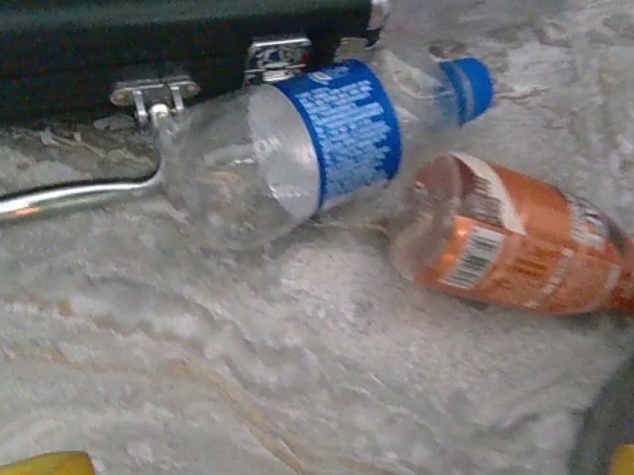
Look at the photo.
> checking depth order, the spot at (582, 109) or the orange bottle @ (534, 244) nearer the camera?
That would be the orange bottle @ (534, 244).
> Would the metal handle @ (24, 202) be more than 500mm from the camera in this shot? Return a boolean.
False
> So how far away from us is the spot at (219, 115) in this picture?
About 207mm from the camera.
> Give the depth of the spot at (149, 474) relative to the camera.
That's 212mm.
> How far off is the metal handle @ (24, 202) from the spot at (176, 297)?
Approximately 70mm.
